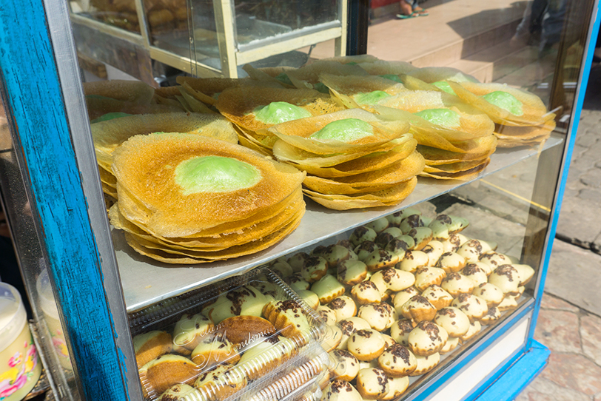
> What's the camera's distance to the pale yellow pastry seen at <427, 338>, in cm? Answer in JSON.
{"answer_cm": 68.3}
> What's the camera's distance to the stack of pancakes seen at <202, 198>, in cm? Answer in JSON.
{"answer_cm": 43.6}
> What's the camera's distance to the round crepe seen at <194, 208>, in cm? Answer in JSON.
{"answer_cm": 42.7}
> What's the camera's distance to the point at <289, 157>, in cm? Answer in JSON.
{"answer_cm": 51.4}
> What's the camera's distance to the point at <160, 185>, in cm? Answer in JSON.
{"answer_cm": 44.8}
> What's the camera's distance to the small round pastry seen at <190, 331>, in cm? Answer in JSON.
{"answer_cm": 56.1}
